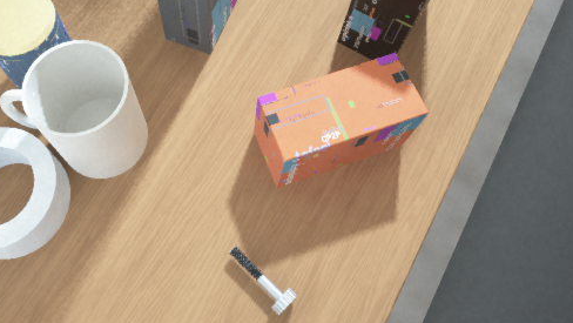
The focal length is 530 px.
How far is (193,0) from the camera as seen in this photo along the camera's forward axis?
482 mm

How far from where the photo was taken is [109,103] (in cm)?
53.5

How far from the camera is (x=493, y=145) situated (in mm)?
1346

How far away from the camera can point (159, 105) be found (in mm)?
544

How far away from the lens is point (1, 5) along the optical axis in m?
0.442

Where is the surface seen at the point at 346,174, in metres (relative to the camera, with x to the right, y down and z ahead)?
(0.056, 0.011, 0.540)

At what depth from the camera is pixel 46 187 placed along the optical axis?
0.456 meters

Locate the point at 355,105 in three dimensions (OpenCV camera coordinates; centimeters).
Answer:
(5.7, -5.0, 47.4)

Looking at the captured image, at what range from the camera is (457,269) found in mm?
1164

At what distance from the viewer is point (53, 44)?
0.455 metres

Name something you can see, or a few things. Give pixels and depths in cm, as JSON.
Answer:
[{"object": "box", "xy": [337, 119], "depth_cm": 46.9}, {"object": "bolt", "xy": [264, 282], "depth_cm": 48.2}]
